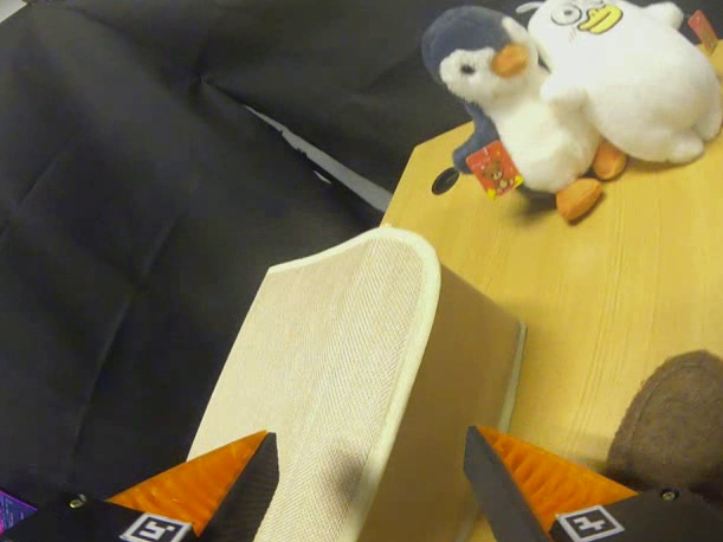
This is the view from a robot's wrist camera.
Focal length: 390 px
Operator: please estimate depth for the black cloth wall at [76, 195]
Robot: roughly 0.69 meters
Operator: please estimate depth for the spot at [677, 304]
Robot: roughly 0.22 meters
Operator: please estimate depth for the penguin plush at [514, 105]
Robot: roughly 0.30 meters
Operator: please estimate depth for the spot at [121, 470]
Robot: roughly 0.68 meters
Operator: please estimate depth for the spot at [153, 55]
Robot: roughly 0.77 meters
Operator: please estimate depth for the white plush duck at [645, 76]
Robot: roughly 0.21 meters
